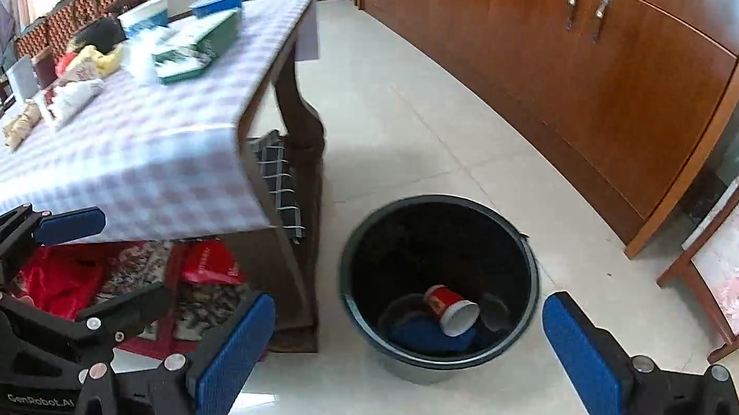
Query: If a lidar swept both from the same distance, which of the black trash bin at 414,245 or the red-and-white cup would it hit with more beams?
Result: the black trash bin
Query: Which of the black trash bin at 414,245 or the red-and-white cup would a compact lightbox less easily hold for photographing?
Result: the black trash bin
